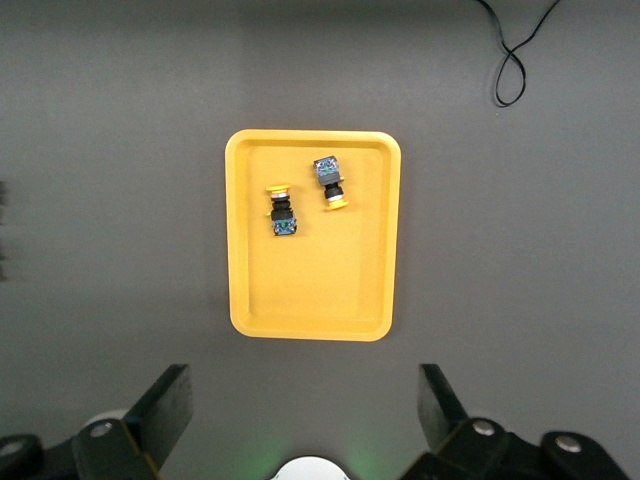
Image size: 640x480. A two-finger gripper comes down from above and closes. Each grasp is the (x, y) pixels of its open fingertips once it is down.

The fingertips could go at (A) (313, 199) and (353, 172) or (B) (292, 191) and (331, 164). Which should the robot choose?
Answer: A

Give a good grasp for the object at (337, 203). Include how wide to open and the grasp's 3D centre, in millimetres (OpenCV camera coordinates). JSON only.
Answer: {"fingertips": [[315, 188], [349, 176]], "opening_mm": 56, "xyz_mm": [15, -93, 611]}

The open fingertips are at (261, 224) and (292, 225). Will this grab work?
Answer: No

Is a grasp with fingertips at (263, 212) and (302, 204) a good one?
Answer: Yes

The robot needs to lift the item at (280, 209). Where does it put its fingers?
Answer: [[266, 212], [300, 206]]

